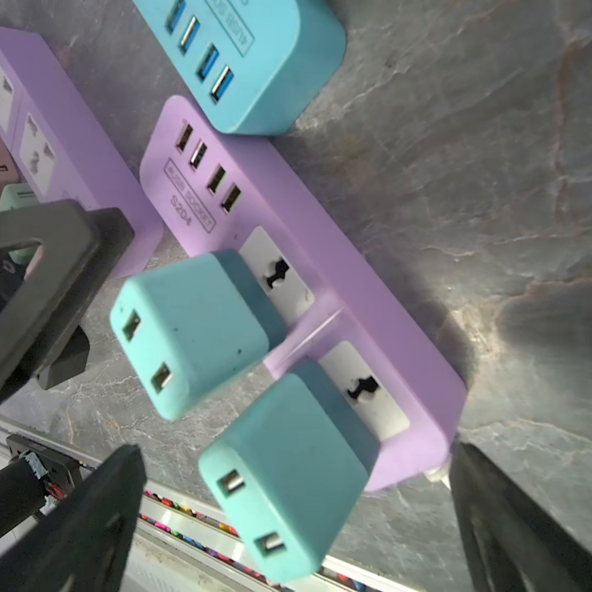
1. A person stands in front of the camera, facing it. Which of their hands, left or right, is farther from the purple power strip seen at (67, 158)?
Left.
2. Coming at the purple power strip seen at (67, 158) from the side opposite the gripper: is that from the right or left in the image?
Left.
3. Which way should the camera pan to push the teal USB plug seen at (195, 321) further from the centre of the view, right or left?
Right.
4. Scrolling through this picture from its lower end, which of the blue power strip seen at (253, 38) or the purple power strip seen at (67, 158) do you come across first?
The purple power strip.
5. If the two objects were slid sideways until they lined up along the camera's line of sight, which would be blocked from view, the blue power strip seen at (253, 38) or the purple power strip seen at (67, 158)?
The purple power strip.
